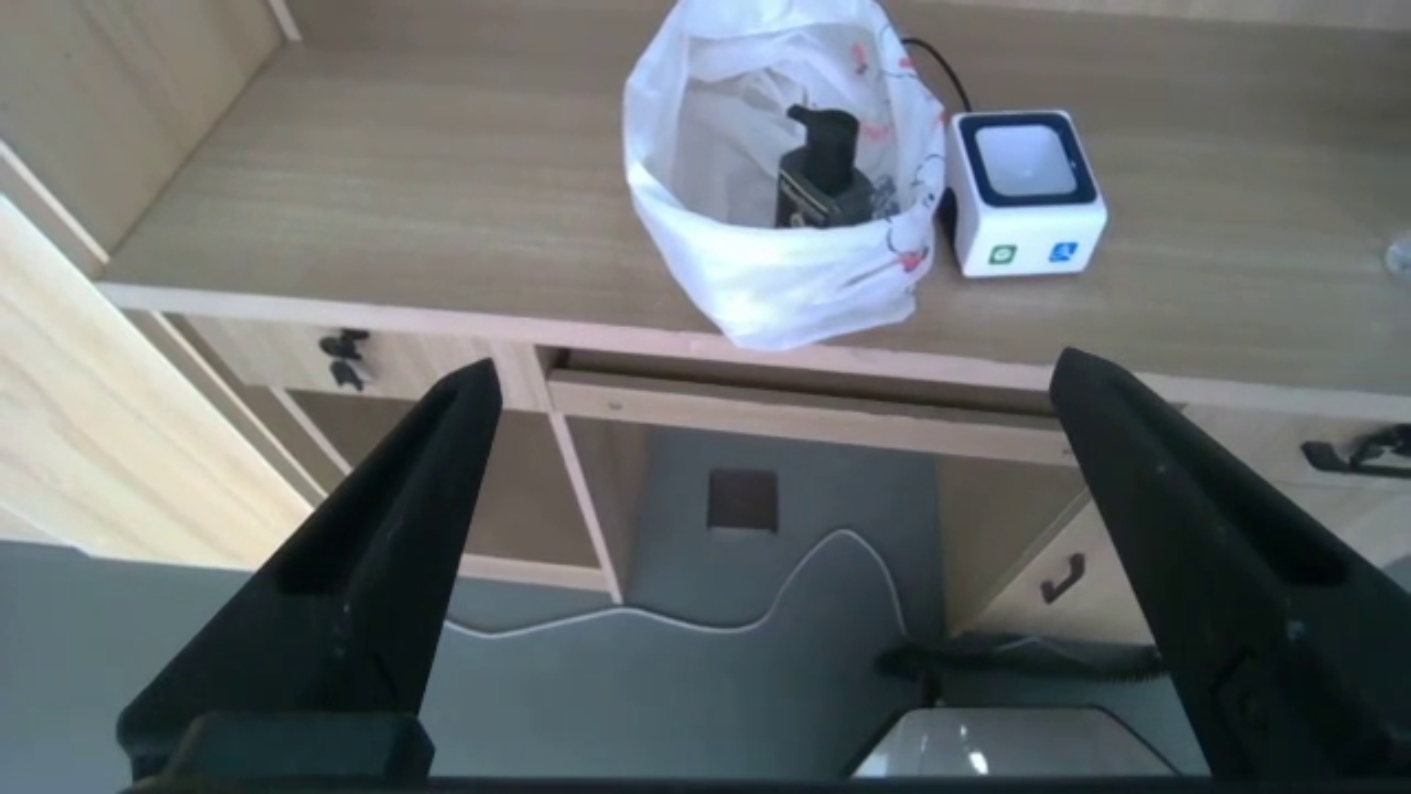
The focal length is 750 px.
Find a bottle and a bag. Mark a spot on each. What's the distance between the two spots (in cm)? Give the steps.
Bottle: pixel (825, 188), depth ≈ 45.1 cm
Bag: pixel (790, 287), depth ≈ 44.3 cm
Gap in the image plane ≈ 6.6 cm
Depth gap = 45.1 - 44.3 = 0.8 cm
Straight-line distance = sqrt(gap in the image plane^2 + depth gap^2) = sqrt(6.6^2 + 0.8^2) = 6.6 cm
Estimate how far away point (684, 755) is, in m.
1.02
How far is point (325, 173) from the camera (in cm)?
60.6
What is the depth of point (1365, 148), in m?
0.63
